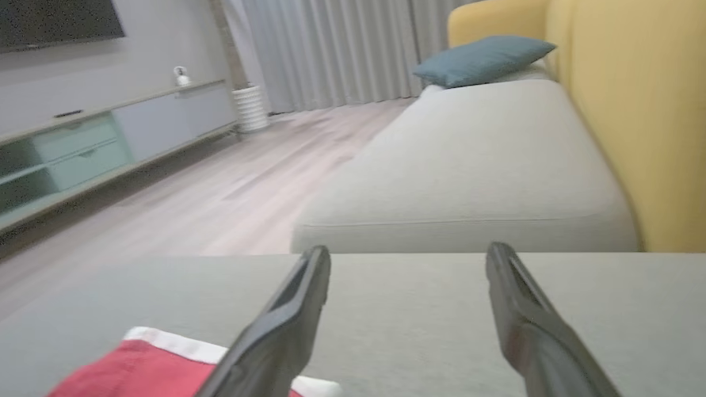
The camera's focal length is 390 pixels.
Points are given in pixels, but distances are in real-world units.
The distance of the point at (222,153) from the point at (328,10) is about 173 cm.
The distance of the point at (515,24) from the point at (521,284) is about 276 cm.
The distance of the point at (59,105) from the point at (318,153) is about 150 cm.
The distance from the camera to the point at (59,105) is 245 cm.
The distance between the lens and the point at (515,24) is 242 cm.
